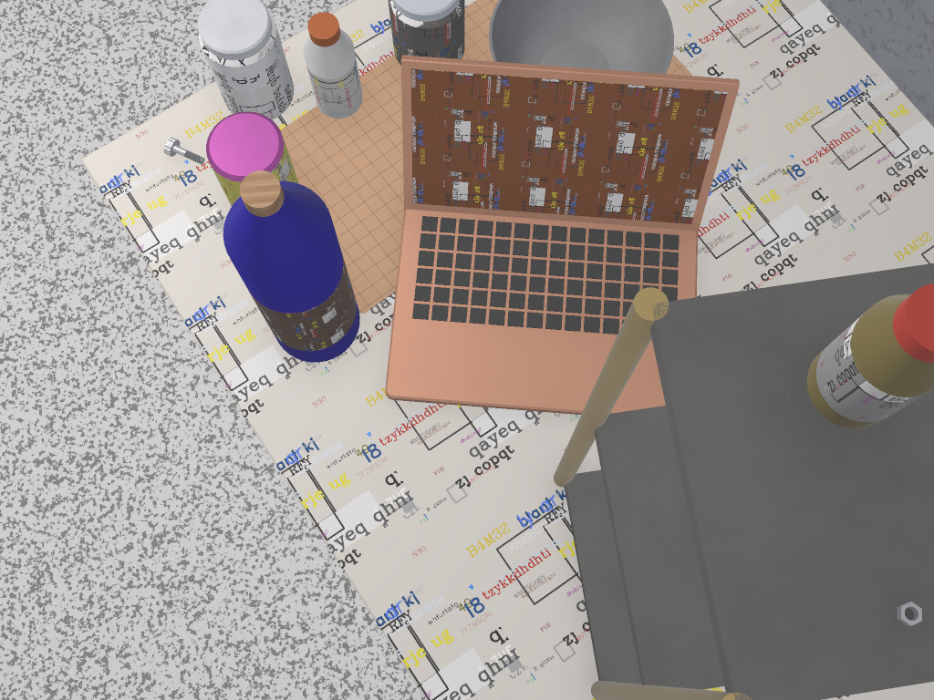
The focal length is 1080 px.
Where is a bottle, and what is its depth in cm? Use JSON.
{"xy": [332, 66], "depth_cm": 105.9}
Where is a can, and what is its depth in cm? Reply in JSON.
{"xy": [247, 151], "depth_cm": 102.1}
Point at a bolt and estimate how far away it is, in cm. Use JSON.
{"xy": [176, 149], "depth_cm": 112.9}
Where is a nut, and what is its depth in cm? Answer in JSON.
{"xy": [915, 610], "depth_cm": 50.0}
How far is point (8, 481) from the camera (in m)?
1.700
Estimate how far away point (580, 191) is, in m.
1.073
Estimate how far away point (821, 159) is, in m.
1.141
